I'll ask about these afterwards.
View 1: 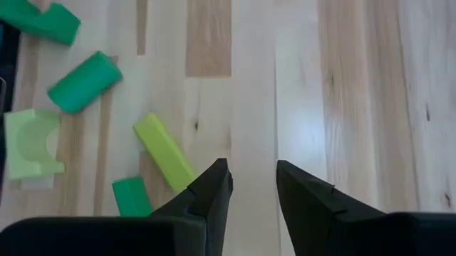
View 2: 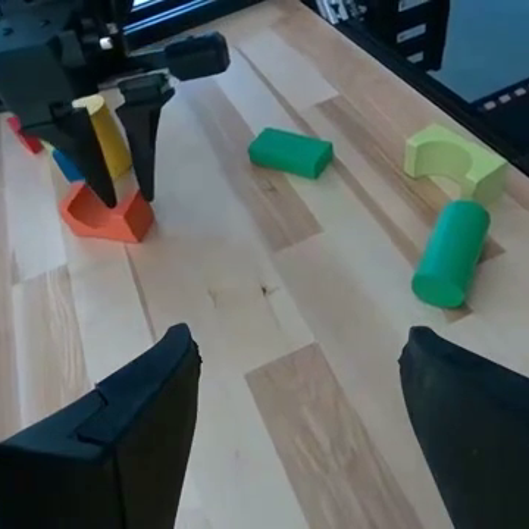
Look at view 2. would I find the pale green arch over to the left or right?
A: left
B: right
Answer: B
